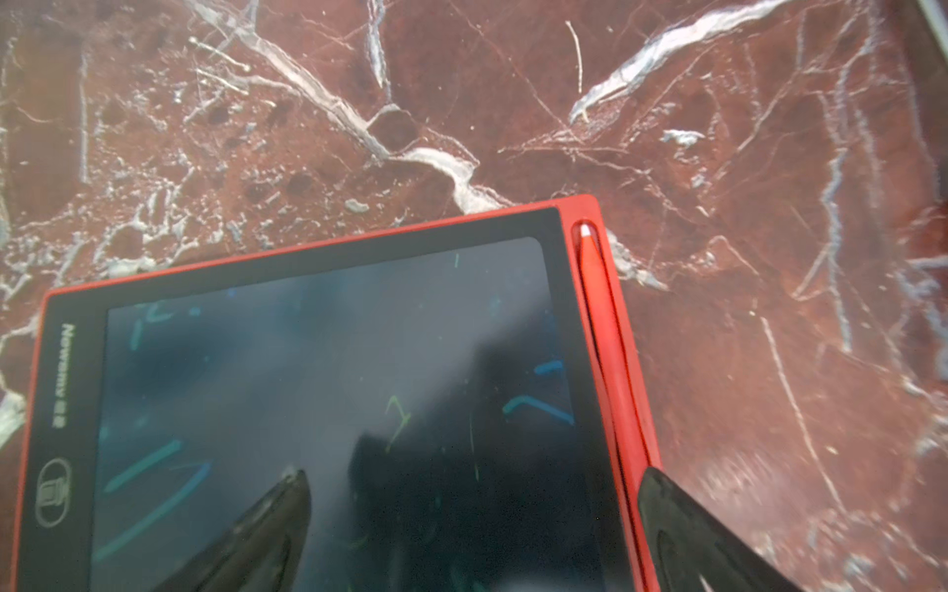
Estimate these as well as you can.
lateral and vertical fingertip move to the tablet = left by 0.045m and up by 0.001m
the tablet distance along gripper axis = 0.028m
